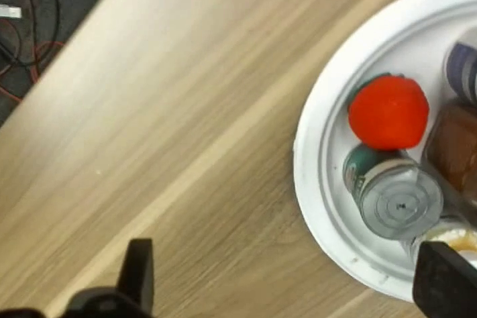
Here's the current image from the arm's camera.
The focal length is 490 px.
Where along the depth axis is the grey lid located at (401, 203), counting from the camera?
28.1 cm
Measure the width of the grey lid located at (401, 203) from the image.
4.4 cm
